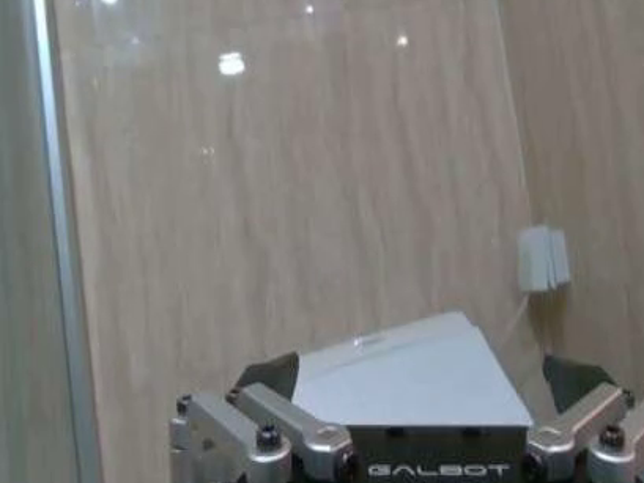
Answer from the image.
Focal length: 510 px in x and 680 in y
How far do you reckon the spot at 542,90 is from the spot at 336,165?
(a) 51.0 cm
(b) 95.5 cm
a
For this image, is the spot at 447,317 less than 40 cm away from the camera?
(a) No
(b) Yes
a
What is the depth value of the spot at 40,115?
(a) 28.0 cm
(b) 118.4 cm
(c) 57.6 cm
b
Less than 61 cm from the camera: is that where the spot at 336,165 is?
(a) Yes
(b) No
b
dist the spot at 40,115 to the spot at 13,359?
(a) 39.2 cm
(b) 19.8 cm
a
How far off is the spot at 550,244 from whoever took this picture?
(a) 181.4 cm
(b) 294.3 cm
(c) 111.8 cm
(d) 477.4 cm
c
